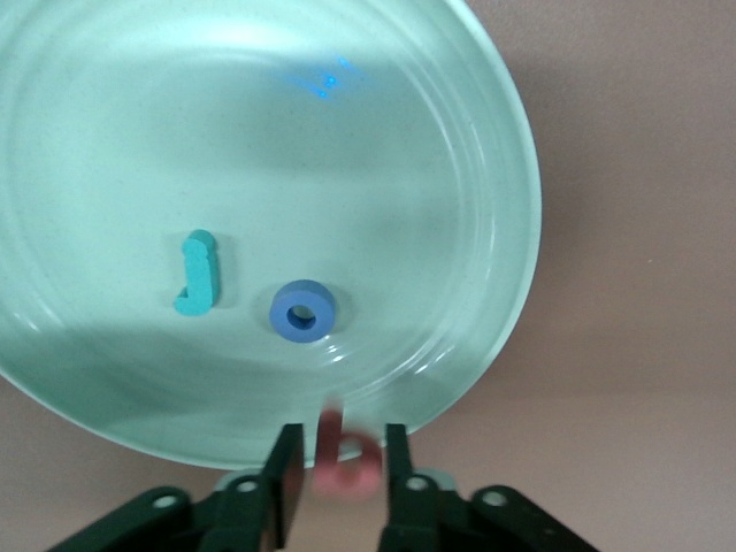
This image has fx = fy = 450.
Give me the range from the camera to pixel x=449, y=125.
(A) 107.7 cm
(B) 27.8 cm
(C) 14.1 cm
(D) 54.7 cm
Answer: C
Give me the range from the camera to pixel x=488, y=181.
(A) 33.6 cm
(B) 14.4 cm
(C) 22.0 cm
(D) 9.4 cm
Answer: B
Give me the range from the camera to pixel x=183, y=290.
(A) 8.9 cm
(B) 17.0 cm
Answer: B
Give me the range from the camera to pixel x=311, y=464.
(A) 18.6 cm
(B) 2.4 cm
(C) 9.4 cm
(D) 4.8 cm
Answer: A
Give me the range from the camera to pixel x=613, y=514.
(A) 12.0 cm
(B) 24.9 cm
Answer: B
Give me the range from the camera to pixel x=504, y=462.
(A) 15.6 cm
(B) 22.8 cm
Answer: B
